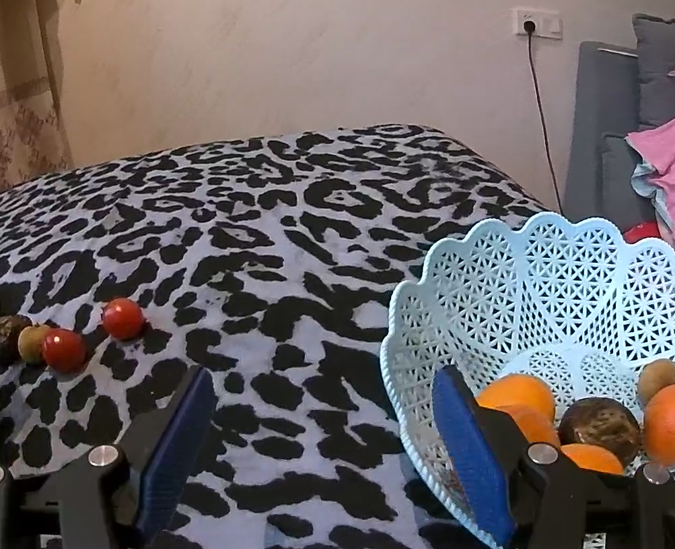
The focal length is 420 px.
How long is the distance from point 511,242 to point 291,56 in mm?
1043

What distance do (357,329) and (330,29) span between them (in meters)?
1.055

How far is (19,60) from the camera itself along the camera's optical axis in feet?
2.796

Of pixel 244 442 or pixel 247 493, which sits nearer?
pixel 247 493

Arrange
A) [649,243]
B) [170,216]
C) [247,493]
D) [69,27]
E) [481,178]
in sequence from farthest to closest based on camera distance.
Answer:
[69,27] > [481,178] > [170,216] > [649,243] > [247,493]

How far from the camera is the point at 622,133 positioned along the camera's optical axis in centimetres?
104.1

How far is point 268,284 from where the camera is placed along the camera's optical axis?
0.276m

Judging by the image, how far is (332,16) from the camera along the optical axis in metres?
0.997

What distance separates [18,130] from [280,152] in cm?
108.1

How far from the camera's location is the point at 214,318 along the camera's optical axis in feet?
0.829

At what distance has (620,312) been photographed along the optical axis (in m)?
0.213

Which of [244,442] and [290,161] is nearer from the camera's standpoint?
[244,442]

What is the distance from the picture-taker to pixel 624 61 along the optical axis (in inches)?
37.13

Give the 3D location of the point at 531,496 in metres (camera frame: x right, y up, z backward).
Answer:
(0.039, -0.043, -0.067)

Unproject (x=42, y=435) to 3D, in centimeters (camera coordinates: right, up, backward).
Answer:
(-16.4, -9.2, -17.6)

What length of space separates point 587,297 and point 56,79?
1.460 metres

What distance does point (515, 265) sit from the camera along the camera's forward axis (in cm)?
23.2

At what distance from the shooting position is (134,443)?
0.255 ft

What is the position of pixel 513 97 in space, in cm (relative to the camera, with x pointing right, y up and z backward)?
(55.7, 55.1, -113.3)

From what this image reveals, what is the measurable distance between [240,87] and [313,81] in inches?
8.34

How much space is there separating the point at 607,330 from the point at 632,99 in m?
1.252

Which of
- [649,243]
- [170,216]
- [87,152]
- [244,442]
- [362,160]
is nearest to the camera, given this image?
[244,442]

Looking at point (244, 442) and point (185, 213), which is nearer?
point (244, 442)
